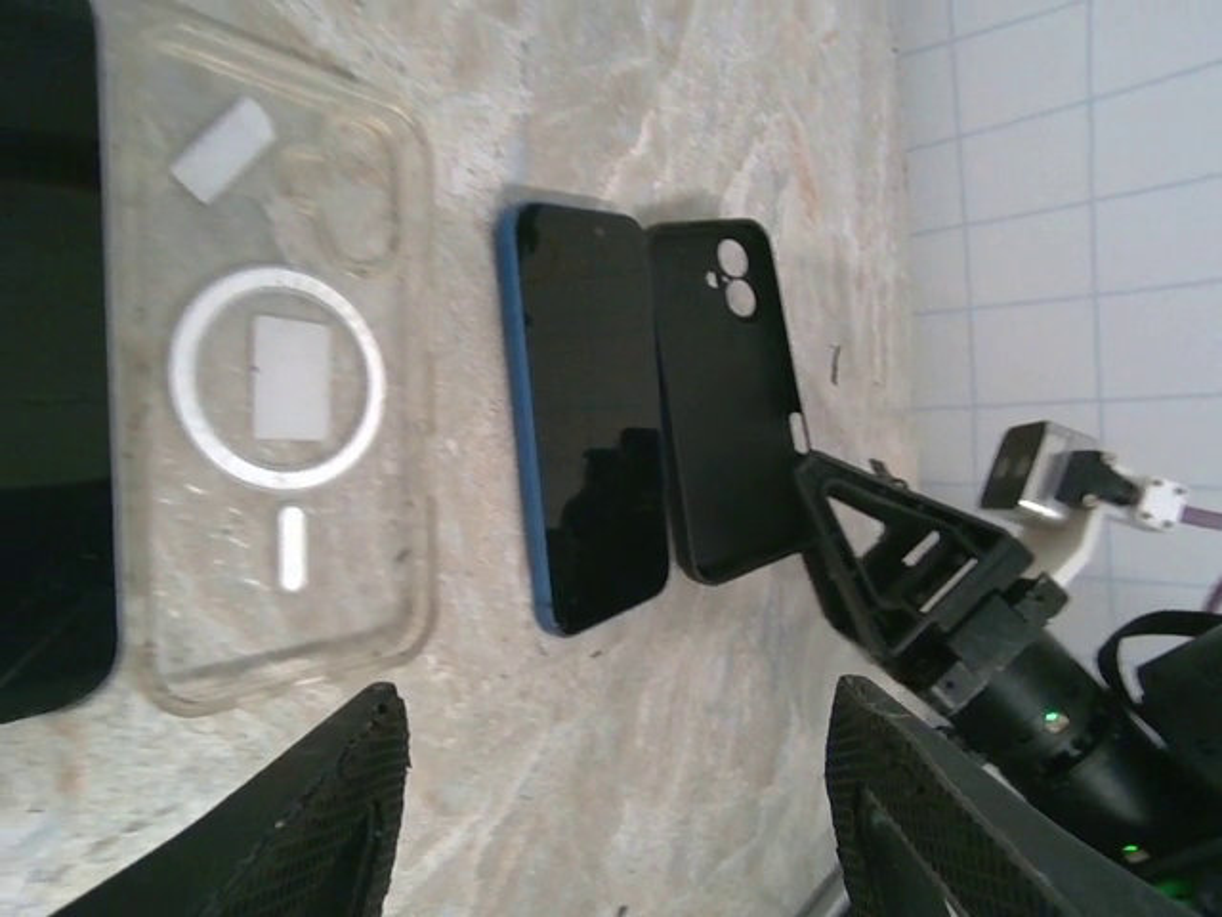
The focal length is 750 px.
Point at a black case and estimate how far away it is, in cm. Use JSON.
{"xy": [726, 392], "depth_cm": 33.8}
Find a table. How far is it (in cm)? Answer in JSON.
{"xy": [764, 115], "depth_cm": 38.5}
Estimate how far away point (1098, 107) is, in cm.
53.6
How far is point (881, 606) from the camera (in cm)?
28.0
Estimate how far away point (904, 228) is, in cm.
55.3
